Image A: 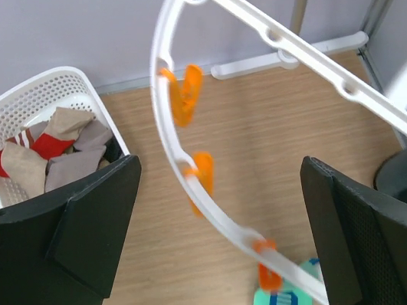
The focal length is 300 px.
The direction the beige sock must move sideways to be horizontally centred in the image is right.
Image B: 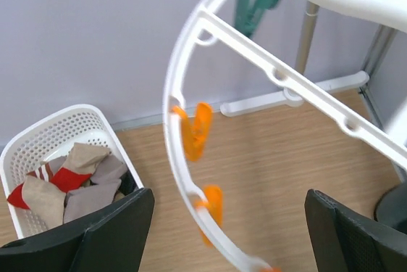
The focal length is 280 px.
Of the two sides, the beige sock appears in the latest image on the left.
